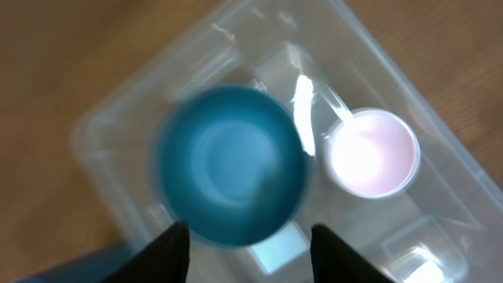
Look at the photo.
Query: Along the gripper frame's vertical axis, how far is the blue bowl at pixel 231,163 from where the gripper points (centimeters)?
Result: 10.1 cm down
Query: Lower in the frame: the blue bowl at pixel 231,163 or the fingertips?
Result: the fingertips
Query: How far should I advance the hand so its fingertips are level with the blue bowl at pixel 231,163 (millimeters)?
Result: ~218 mm
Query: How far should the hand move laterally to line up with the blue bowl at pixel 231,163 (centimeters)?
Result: 2.8 cm to the left
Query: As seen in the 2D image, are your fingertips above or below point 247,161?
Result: below
